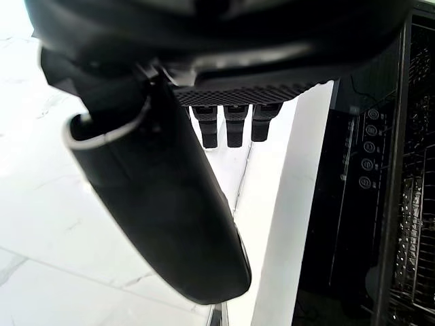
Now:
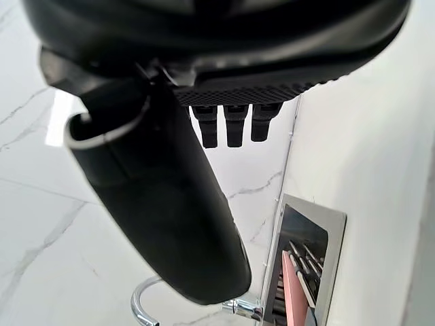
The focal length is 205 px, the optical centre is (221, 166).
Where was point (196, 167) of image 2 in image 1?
on the gripper
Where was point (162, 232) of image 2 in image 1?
on the gripper
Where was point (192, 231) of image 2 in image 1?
on the gripper
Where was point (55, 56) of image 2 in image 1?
on the gripper
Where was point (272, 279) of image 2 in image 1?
out of view
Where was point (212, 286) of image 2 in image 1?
on the gripper
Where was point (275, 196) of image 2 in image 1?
hidden
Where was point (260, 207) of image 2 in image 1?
hidden
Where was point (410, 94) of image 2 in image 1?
hidden
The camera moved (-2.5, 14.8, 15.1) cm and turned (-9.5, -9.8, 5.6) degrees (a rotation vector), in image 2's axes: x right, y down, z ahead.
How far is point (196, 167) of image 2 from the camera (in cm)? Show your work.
In image 1: it moves with the camera, so can't triangulate
Depth ≈ 6.0 cm
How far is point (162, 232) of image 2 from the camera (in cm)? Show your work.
In image 1: it moves with the camera, so can't triangulate
Depth ≈ 6.1 cm
